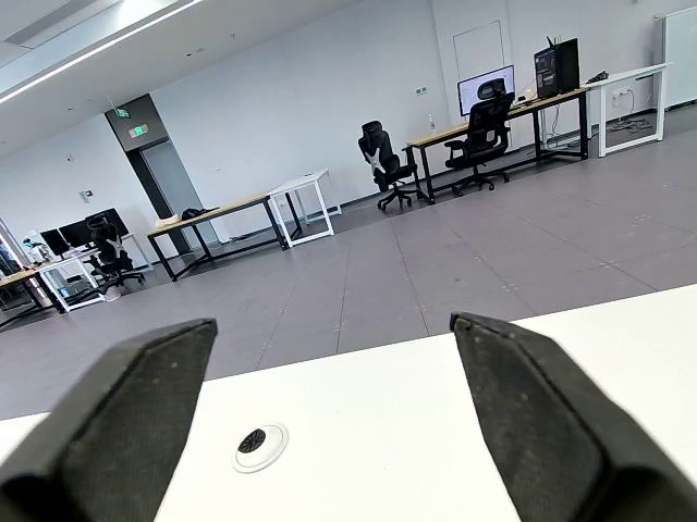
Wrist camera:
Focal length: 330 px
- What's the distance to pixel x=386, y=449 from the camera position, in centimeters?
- 25.5 centimeters
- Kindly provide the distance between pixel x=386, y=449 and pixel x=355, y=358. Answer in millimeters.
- 119 millimeters
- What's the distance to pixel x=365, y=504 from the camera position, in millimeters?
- 227 millimeters
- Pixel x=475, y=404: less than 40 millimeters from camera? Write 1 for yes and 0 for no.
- 0
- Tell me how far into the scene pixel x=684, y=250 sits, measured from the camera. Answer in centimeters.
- 135.6 centimeters
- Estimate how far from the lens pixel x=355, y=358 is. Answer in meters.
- 0.363 meters
